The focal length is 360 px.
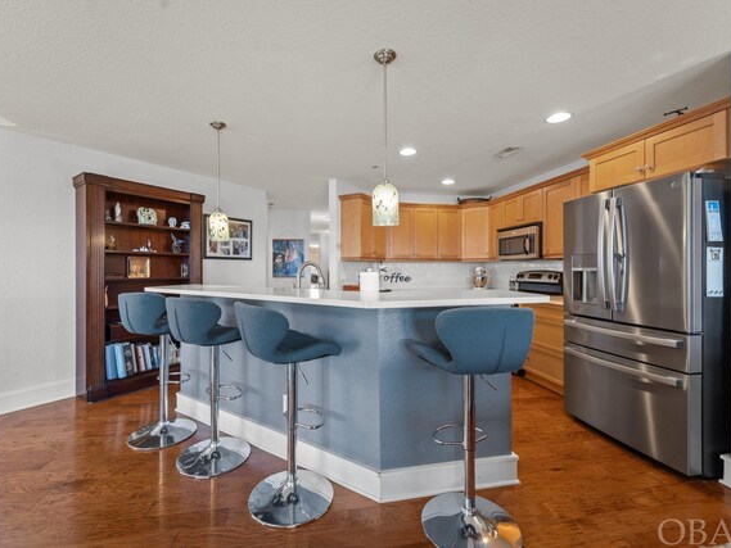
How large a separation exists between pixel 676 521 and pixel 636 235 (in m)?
1.54

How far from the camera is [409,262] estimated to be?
5.37 m

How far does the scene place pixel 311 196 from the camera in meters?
5.71

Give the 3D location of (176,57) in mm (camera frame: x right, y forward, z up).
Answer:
(-1022, 1914, 1172)

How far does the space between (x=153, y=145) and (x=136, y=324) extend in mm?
1825

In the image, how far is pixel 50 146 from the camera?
3.20 meters

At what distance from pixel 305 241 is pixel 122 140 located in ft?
13.5

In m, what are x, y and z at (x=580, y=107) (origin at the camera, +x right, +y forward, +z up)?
(1.52, 2.60, 1.18)

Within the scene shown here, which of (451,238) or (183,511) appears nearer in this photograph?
(183,511)

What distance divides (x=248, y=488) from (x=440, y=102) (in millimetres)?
2667

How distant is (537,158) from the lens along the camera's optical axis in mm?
3806

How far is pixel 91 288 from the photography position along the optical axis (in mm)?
3197

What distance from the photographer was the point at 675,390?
6.95 ft

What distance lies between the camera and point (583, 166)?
3.82m

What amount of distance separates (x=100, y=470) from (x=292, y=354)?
149 cm

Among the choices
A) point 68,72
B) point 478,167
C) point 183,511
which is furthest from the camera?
point 478,167

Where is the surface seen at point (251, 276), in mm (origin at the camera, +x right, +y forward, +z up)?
(-1663, 5173, -38)

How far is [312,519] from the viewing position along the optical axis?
1683 millimetres

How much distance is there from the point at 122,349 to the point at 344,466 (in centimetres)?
267

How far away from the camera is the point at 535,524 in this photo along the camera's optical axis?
1.69m

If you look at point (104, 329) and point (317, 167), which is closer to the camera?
point (104, 329)

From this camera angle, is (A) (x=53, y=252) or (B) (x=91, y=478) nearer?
(B) (x=91, y=478)

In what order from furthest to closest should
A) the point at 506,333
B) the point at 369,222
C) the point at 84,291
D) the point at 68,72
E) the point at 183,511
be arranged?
the point at 369,222
the point at 84,291
the point at 68,72
the point at 183,511
the point at 506,333
